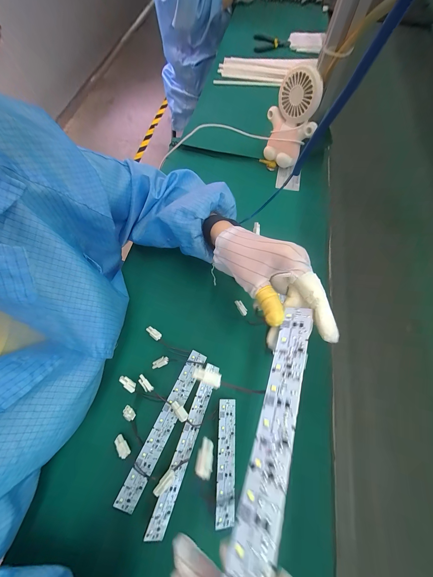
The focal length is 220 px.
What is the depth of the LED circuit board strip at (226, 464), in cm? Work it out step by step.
Opposite edges: (228, 398), (224, 529)
True size ≈ 16.3 cm
Apparent size = √((228 − 224)² + (529 − 398)²) = 131 px
Depth = focal length × true size ÷ apparent size = 220 × 16.3 ÷ 131 = 27.4 cm
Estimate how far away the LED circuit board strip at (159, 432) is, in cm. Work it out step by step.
Opposite edges: (200, 353), (121, 511)
True size ≈ 23.0 cm
Apparent size = √((200 − 121)² + (511 − 353)²) = 177 px
Depth = focal length × true size ÷ apparent size = 220 × 23.0 ÷ 177 = 28.6 cm
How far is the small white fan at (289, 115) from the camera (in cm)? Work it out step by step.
Opposite edges: (315, 66), (269, 161)
True size ≈ 21.0 cm
Apparent size = √((315 − 269)² + (161 − 66)²) = 106 px
Depth = focal length × true size ÷ apparent size = 220 × 21.0 ÷ 106 = 43.6 cm
